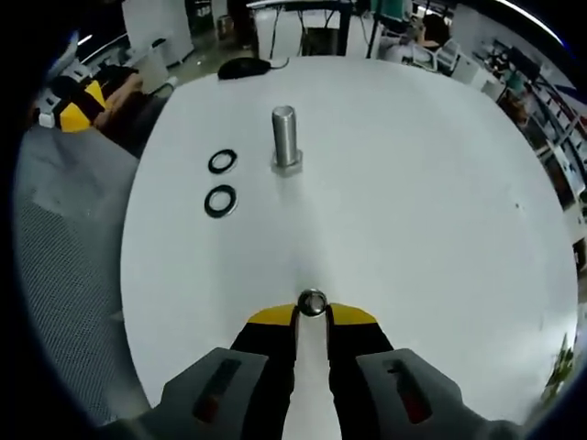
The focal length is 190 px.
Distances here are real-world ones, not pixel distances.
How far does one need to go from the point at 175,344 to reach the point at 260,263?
116 mm

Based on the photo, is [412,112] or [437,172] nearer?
[437,172]

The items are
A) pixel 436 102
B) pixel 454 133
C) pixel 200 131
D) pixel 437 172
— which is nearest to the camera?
pixel 437 172

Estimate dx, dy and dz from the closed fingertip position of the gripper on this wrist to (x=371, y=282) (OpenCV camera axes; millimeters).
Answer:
(42, -3, 19)

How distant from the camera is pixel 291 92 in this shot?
0.263 m

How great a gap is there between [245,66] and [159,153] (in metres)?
0.236

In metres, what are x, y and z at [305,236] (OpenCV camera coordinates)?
(0.000, 0.014, 0.163)

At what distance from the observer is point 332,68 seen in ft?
1.039

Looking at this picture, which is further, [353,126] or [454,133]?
[454,133]

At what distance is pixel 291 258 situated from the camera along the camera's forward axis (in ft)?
0.508

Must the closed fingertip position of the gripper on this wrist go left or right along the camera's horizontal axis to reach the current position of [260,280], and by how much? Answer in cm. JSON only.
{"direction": "left", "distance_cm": 4.8}

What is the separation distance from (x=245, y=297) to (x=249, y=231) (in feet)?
0.187

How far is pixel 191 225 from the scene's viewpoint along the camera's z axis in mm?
165

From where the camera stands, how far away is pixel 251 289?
14.3 cm

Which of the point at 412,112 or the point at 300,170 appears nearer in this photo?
the point at 300,170

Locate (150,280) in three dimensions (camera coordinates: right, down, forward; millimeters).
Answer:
(-154, 61, 139)

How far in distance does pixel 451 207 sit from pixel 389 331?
6.08 inches

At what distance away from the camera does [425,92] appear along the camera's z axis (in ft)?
1.005

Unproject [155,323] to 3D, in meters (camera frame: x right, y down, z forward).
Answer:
(-0.144, 0.099, 0.122)

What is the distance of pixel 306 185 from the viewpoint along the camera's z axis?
0.184m

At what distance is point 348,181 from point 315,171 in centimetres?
3.5

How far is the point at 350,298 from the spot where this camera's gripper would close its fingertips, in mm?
29

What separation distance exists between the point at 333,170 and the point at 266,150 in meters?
0.077

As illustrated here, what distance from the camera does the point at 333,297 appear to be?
14.2 centimetres

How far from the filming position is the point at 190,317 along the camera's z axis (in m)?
0.129

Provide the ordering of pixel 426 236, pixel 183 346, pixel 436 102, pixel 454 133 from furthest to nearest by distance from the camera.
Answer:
pixel 436 102
pixel 454 133
pixel 426 236
pixel 183 346

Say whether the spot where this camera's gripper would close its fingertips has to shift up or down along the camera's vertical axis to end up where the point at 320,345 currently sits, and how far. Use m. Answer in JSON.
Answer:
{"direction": "down", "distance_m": 0.041}
